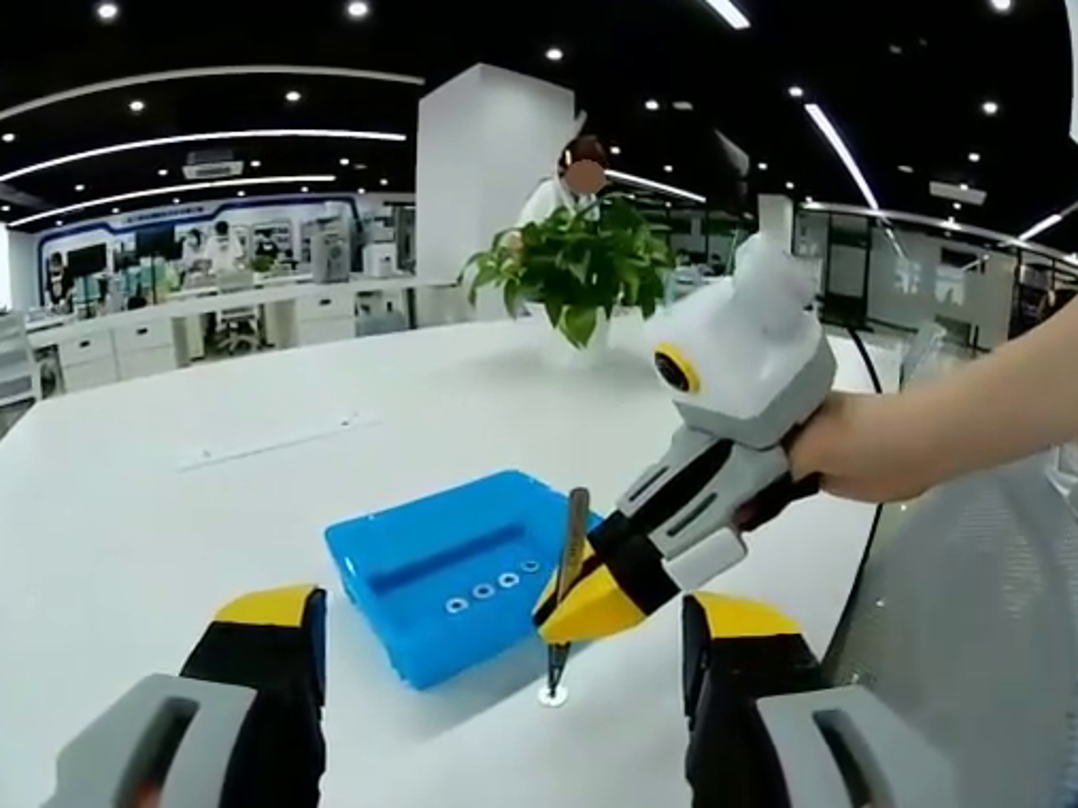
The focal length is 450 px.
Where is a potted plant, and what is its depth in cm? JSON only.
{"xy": [592, 262], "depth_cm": 73.3}
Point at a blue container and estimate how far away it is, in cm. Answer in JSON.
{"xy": [445, 570], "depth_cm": 30.8}
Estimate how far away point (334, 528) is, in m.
0.272
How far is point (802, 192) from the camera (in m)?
4.317
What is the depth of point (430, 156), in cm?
348.7
